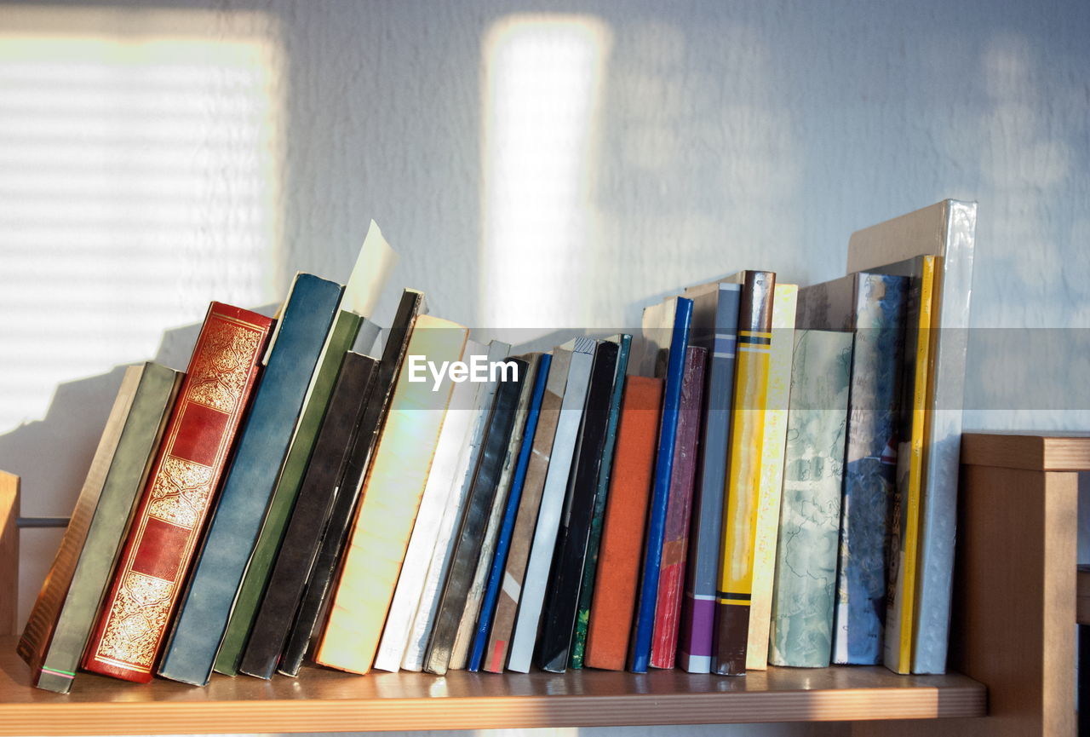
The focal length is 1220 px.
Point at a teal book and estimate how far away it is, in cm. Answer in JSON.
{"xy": [811, 500], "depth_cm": 74.8}
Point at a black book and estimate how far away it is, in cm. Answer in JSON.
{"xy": [349, 486], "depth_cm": 70.4}
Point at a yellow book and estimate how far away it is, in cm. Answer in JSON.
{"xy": [910, 482], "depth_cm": 74.5}
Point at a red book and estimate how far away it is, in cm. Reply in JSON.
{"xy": [178, 495], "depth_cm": 67.9}
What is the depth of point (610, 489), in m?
0.732
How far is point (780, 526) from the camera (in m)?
0.750
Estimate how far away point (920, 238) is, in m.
0.765
